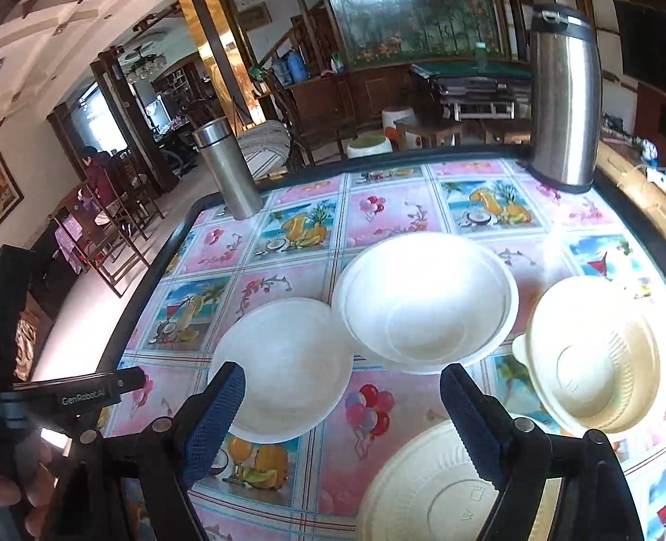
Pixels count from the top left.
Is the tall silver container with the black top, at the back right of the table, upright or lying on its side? It is standing upright.
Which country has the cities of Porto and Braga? Portugal
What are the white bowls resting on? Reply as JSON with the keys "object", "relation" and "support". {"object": "white bowls", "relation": "on", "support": "table with a patterned cover"}
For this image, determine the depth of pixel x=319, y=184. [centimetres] 51.4 cm
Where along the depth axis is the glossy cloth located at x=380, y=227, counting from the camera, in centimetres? 38.2 cm
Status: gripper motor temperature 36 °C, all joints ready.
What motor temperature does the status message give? 36 °C
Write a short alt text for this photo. A two-fingered gripper reaches over a table with a colourful fruit-patterned cover, pale bowls and plates, and two silver containers.
